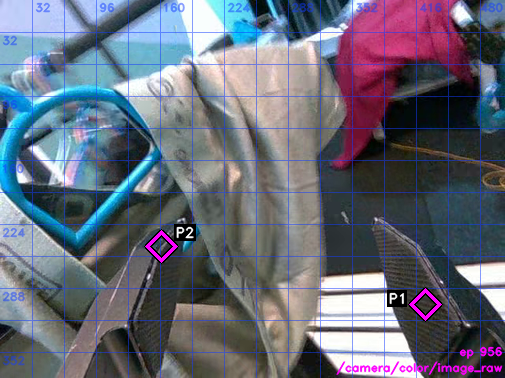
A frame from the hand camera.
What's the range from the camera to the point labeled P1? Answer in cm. 8 cm
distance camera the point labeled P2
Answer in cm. 9 cm
